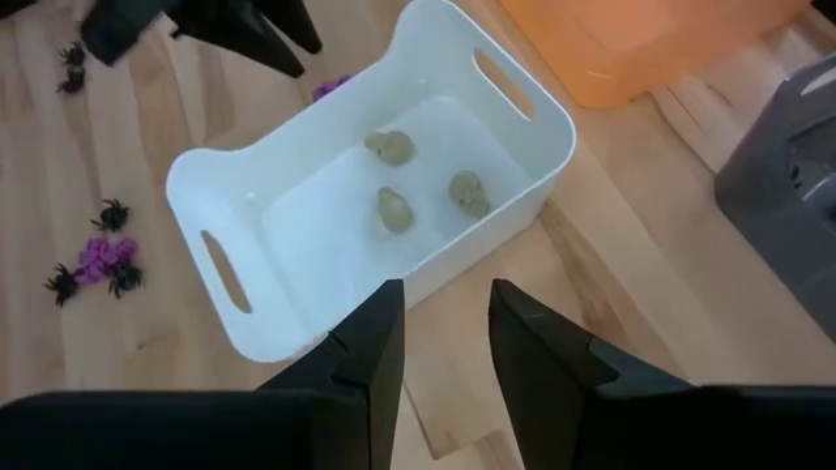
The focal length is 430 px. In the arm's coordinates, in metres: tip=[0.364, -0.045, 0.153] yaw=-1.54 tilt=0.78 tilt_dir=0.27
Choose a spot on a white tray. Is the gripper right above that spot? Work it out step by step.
White tray: at (280, 196)
Spot straight below the gripper: (494, 363)
Error right in the picture ~ -0.144 m
Error up in the picture ~ 0.117 m
Picture right, in the arm's axes = (cos(yaw), sin(yaw)) = (cos(-1.54), sin(-1.54)) = (0.031, -1.000)
Picture up, in the arm's axes = (-sin(yaw), cos(yaw)) = (1.000, 0.031)
Move = error right * picture right + error up * picture up = -0.144 * (0.031, -1.000) + 0.117 * (1.000, 0.031) = (0.113, 0.148) m
Target = tip + move = (0.364, -0.045) + (0.113, 0.148) = (0.477, 0.103) m
Distance to move = sqrt(0.113**2 + 0.148**2) = 0.186 m
Lined up (within 0.02 m)? 0.186 >= 0.02, so no
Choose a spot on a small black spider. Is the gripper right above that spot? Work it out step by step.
Small black spider: at (111, 221)
Spot straight below the gripper: (494, 363)
Error right in the picture ~ -0.289 m
Error up in the picture ~ 0.109 m
Picture right, in the arm's axes = (cos(yaw), sin(yaw)) = (cos(-1.54), sin(-1.54)) = (0.031, -1.000)
Picture up, in the arm's axes = (-sin(yaw), cos(yaw)) = (1.000, 0.031)
Move = error right * picture right + error up * picture up = -0.289 * (0.031, -1.000) + 0.109 * (1.000, 0.031) = (0.100, 0.292) m
Target = tip + move = (0.364, -0.045) + (0.100, 0.292) = (0.464, 0.247) m
Distance to move = sqrt(0.100**2 + 0.292**2) = 0.309 m
Lined up (within 0.02 m)? 0.309 >= 0.02, so no
